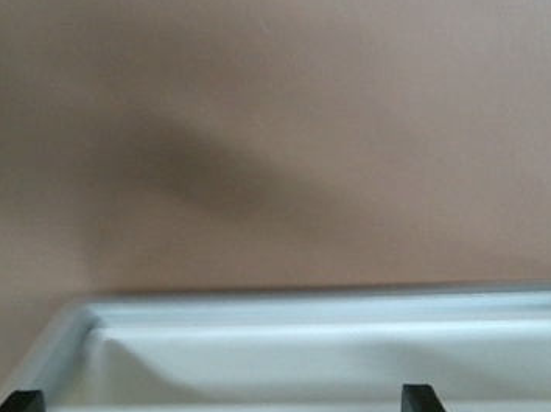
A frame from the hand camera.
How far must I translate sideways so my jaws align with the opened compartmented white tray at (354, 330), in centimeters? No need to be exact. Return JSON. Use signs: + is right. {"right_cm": 6}
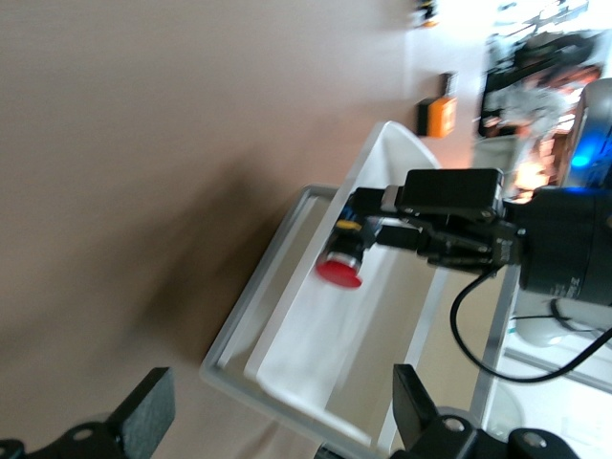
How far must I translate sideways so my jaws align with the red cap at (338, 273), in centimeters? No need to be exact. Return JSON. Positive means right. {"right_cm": 4}
